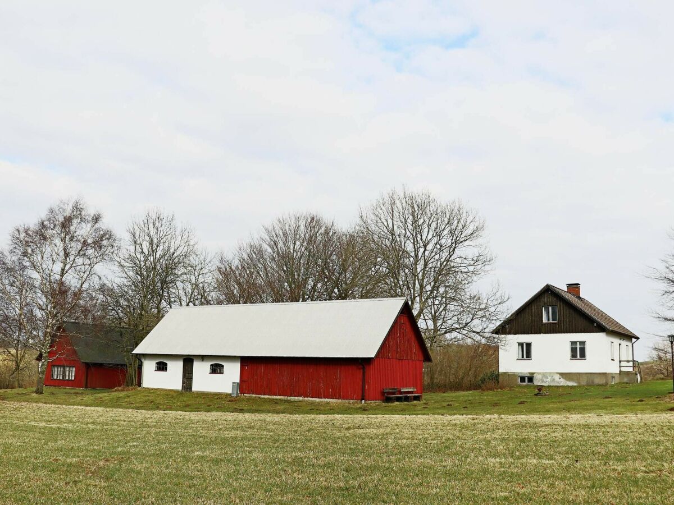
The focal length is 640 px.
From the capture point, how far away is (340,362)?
118 ft

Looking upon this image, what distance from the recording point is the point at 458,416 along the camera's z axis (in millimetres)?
24719

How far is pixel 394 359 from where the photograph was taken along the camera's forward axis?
37438mm

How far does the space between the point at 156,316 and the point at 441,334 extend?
80.8 feet

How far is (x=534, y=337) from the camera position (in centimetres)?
4766

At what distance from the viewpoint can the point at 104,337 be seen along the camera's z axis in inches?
2355

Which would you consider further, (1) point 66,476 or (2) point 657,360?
(2) point 657,360

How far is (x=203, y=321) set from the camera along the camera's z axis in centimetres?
4509

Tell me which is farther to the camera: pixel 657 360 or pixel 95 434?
pixel 657 360

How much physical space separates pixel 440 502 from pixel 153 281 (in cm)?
4860

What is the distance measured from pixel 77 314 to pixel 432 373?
26431 millimetres

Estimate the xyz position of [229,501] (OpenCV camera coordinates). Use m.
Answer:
(-1.61, 3.74, 9.59)

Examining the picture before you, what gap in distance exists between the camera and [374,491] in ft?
33.5

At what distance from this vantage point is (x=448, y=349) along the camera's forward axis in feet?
169

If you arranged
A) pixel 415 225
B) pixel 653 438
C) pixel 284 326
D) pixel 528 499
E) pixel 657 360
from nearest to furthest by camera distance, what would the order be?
pixel 528 499 < pixel 653 438 < pixel 284 326 < pixel 415 225 < pixel 657 360

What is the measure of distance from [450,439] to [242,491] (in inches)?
303

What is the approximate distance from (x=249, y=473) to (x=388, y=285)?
38231mm

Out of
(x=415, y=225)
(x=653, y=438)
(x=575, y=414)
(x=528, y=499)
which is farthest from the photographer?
(x=415, y=225)

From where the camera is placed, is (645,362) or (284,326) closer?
(284,326)

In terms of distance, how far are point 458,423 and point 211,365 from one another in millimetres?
23629

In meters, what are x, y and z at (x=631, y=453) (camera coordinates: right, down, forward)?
(6.24, 4.25, 13.55)

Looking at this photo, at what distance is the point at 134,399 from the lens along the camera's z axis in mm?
38375

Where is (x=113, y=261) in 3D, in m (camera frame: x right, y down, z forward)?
(-17.61, 0.68, 50.31)
